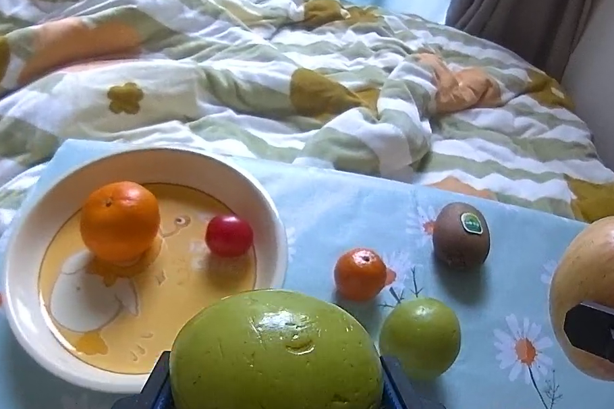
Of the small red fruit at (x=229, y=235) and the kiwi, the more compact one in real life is the small red fruit.
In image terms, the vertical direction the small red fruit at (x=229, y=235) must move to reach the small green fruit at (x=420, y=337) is down.
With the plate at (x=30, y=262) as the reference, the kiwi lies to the right in the picture.
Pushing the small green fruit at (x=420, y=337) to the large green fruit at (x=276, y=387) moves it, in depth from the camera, closer
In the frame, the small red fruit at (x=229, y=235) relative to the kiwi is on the left.
